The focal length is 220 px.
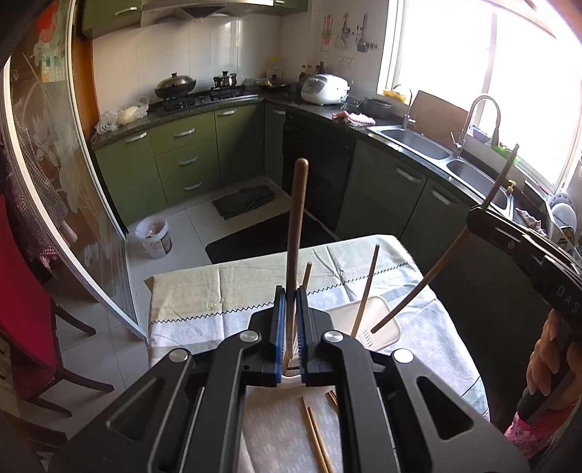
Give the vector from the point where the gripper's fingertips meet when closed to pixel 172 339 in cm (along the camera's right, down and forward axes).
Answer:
(-21.0, 14.8, 20.5)

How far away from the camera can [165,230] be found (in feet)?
4.206

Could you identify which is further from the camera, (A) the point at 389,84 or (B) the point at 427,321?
(A) the point at 389,84

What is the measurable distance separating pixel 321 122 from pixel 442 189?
0.727 m

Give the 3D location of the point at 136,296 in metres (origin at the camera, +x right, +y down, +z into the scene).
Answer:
(-0.934, 0.354, 1.107)

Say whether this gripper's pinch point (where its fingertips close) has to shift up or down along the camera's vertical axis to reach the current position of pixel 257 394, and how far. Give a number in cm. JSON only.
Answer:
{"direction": "down", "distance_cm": 21.0}

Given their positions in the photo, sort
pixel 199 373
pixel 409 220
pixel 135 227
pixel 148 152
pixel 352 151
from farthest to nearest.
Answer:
pixel 135 227
pixel 148 152
pixel 352 151
pixel 409 220
pixel 199 373

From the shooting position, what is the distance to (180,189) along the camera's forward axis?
154.4 cm

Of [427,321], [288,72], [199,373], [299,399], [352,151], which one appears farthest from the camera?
[288,72]

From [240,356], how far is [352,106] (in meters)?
1.547

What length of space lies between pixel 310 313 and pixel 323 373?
0.105ft

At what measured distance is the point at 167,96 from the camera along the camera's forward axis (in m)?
1.196

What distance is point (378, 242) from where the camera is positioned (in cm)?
53.4

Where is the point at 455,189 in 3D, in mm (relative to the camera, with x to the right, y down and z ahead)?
(635, -186, 665)

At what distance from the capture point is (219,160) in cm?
159.1

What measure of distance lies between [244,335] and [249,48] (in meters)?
2.292

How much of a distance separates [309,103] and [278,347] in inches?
61.45

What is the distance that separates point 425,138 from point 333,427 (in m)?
1.372

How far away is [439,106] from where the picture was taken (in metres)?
0.927

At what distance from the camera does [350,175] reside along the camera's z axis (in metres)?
1.126

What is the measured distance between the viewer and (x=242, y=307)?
1.300 ft

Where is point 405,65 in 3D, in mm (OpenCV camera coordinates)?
(817, -1213, 1052)

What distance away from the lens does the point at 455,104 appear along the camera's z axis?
3.001ft

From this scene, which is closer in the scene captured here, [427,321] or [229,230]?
[427,321]

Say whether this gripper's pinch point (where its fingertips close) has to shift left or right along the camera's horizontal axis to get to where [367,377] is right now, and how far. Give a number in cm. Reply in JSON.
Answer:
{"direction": "right", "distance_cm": 2.5}

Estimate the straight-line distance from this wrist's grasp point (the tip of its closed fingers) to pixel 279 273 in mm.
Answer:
328
